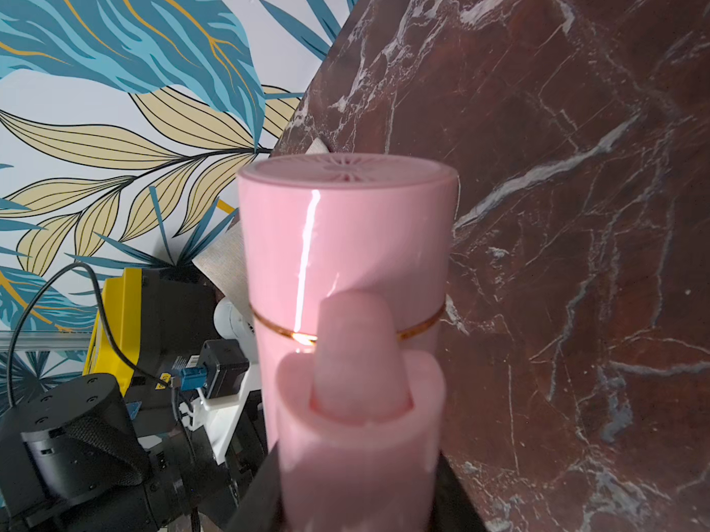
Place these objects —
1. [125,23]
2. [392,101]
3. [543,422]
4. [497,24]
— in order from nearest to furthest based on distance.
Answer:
[543,422], [497,24], [392,101], [125,23]

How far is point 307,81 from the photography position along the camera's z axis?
1.696ft

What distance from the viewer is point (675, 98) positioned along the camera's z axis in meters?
0.178

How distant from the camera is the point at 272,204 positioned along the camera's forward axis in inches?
3.31

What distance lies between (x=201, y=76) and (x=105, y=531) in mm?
482

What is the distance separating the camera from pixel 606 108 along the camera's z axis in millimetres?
201

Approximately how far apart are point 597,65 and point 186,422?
39.6cm

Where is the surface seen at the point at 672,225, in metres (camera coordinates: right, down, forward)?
(0.160, -0.019, 0.173)

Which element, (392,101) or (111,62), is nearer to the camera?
(392,101)

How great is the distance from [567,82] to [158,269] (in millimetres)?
792

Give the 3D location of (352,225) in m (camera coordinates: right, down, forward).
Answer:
(-0.001, -0.009, 0.080)

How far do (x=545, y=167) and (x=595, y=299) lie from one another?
3.29 inches

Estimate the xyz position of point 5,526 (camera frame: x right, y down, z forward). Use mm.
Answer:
(-242, 169, 240)

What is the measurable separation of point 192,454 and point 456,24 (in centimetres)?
40.3

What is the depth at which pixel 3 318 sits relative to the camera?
74.4 centimetres

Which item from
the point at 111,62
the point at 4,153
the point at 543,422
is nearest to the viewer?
the point at 543,422

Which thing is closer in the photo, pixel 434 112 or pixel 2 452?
pixel 2 452

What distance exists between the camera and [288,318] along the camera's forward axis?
94 millimetres

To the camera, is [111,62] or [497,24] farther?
[111,62]

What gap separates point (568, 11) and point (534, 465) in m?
0.270

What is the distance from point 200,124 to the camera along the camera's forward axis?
0.528m

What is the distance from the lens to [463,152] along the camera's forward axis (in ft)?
0.899

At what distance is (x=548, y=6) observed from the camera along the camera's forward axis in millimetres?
234
